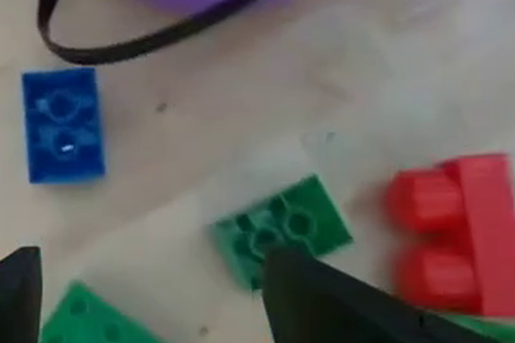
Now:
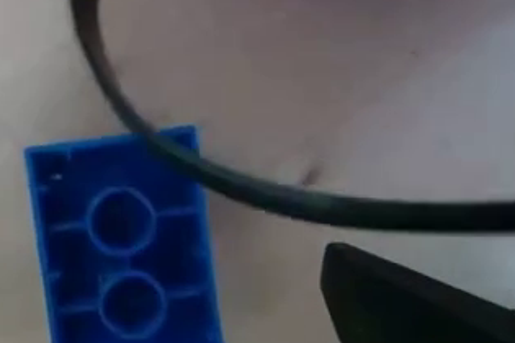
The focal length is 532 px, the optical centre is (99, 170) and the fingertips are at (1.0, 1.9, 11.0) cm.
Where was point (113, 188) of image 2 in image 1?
[59, 91]
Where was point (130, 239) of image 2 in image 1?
[65, 113]
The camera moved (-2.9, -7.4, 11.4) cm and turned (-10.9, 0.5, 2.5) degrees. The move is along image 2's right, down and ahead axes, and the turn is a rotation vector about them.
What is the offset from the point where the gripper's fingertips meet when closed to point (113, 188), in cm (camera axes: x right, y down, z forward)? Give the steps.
Same point in image 1: (59, 91)
Lens distortion: small
Without the rotation = (59, 91) rotated by (10.9, -0.5, -2.5) degrees = (46, -15)
Shift in y = -15 - 188 = -203 px
Pixels from centre = -15 - 170 = -185 px
Depth = (focal length * move down - pixels from centre * move ahead) / shift = (532 * (-7.4) - (-185) * 11.4) / (-203) = (-3936.8 - (-2109)) / (-203) = -1827.8 / (-203) = 9.0 cm
Right of the camera = (x - centre x) * depth / focal length = (113 - 99) * 9.0 / 532 = 0.2 cm
Down from the camera = (y - centre y) * depth / focal length = (188 - 170) * 9.0 / 532 = 0.3 cm
From the fingertips = (right, down, depth) - fingertips = (0.2, 0.3, 9.0) - (1.0, 1.9, 11.0) = (-0.8, -1.6, -2.0) cm
Between the fingers? no
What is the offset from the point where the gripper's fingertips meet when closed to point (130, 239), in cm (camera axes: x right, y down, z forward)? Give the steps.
Same point in image 1: (65, 113)
Lens distortion: small
Without the rotation = (65, 113) rotated by (10.9, -0.5, -2.5) degrees = (54, 9)
Shift in y = 9 - 239 = -230 px
Pixels from centre = 9 - 170 = -161 px
Depth = (focal length * move down - pixels from centre * move ahead) / shift = (532 * (-7.4) - (-161) * 11.4) / (-230) = (-3936.8 - (-1835.4)) / (-230) = -2101.4 / (-230) = 9.1 cm
Right of the camera = (x - centre x) * depth / focal length = (130 - 99) * 9.1 / 532 = 0.5 cm
Down from the camera = (y - centre y) * depth / focal length = (239 - 170) * 9.1 / 532 = 1.2 cm
From the fingertips = (right, down, depth) - fingertips = (0.5, 1.2, 9.1) - (1.0, 1.9, 11.0) = (-0.5, -0.7, -1.9) cm
Between the fingers? maybe
